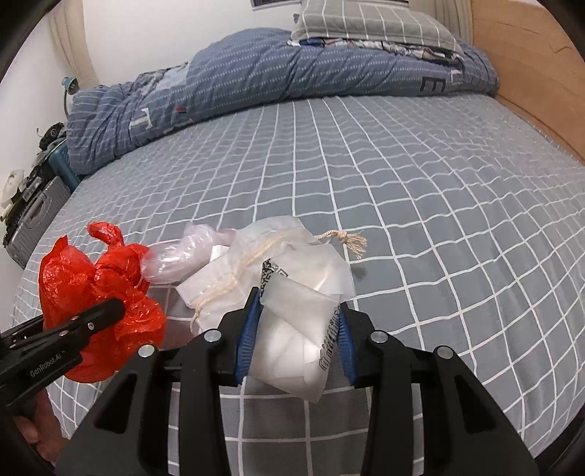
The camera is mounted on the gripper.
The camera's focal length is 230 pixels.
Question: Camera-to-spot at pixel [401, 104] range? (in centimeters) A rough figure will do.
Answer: 54

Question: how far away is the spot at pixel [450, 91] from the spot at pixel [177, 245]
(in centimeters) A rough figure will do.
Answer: 99

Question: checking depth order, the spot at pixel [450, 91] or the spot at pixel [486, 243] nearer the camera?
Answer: spot at pixel [486, 243]

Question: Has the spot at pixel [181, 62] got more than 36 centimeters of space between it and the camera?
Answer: yes

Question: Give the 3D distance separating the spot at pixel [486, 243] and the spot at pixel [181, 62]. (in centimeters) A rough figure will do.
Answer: 111

